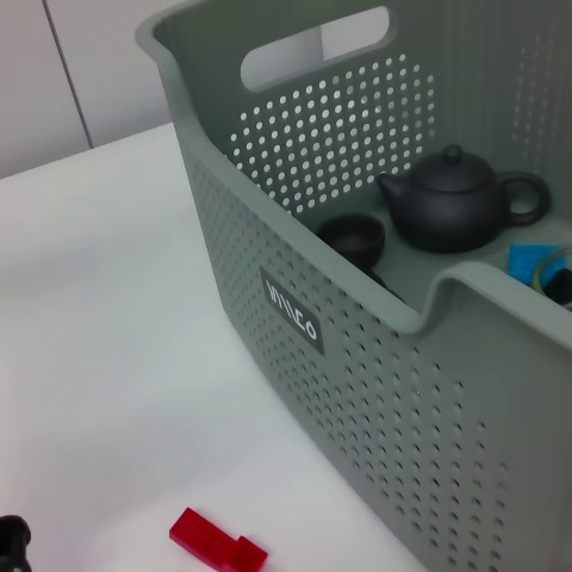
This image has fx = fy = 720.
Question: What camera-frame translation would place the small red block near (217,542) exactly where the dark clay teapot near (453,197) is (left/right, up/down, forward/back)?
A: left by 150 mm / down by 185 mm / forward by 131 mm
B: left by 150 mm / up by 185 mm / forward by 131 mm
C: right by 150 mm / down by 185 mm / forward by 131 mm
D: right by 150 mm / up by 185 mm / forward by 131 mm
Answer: D: right by 150 mm / up by 185 mm / forward by 131 mm

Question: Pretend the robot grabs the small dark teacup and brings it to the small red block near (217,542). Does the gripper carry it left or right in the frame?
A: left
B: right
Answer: A: left

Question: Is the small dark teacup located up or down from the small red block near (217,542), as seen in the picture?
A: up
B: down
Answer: A: up

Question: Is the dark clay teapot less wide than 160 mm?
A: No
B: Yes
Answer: B: Yes

